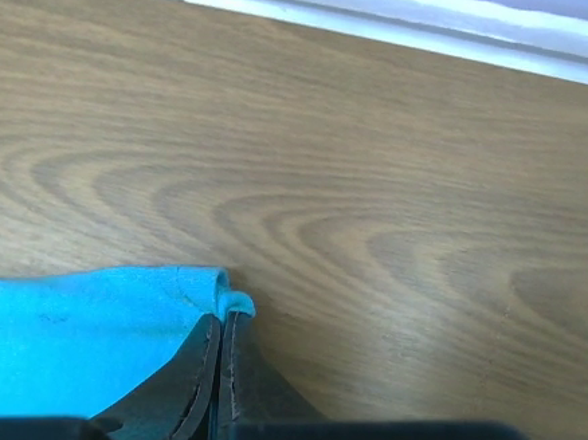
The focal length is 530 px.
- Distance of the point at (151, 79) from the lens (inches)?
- About 6.8 inches
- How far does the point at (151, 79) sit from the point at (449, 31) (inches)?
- About 3.7 inches
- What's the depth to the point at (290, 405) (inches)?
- About 3.2 inches
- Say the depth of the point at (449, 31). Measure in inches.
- About 6.8 inches
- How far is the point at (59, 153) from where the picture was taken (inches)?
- About 6.7 inches
